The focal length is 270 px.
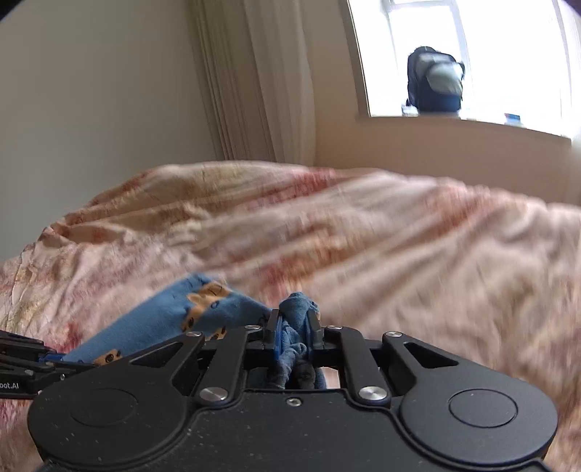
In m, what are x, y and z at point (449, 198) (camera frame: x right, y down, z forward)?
(0.218, -0.072, 0.343)

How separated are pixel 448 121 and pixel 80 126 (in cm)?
243.3

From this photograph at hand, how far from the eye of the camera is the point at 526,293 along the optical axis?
0.621ft

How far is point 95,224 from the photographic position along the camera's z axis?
1.938 feet

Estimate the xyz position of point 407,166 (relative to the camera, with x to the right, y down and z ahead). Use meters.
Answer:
(0.668, -0.489, 1.490)

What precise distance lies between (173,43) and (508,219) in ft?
8.65

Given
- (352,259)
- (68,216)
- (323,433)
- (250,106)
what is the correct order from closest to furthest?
(323,433), (352,259), (68,216), (250,106)

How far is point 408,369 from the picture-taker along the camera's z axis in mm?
66

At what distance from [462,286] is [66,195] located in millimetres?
2264

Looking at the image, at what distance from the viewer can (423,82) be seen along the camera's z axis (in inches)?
49.69

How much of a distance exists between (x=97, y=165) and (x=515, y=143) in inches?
106.34

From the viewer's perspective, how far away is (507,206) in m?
0.29

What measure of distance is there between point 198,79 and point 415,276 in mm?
2565

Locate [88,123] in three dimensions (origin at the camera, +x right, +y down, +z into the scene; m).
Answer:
(-1.538, -0.931, 1.451)

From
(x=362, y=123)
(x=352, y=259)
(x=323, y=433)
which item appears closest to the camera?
(x=323, y=433)

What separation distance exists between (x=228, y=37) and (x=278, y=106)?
762mm

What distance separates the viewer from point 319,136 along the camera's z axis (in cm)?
177.8

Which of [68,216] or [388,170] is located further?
[388,170]

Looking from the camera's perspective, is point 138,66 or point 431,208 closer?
point 431,208

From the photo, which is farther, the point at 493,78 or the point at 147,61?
the point at 147,61

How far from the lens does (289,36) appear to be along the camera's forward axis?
137.1 cm

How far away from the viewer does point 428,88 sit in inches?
49.53

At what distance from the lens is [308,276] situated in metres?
0.29
